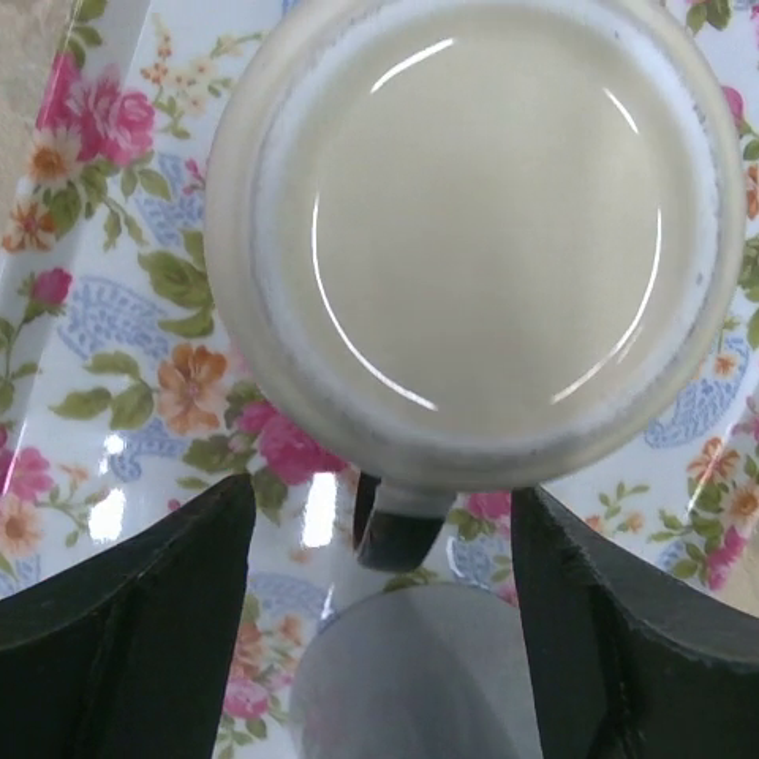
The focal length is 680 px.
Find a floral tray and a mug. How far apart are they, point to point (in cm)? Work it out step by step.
Floral tray: pixel (116, 411), depth ≈ 18.3 cm
Mug: pixel (475, 209), depth ≈ 9.5 cm
Difference in the image plane ≈ 9.5 cm
Depth difference = 18.3 - 9.5 = 8.8 cm
Straight-line distance = √(difference in the image plane² + depth difference²) = √(9.5² + 8.8²) = 12.9 cm
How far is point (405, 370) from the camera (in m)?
0.10
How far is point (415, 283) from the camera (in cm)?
9.6
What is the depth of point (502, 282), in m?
0.10
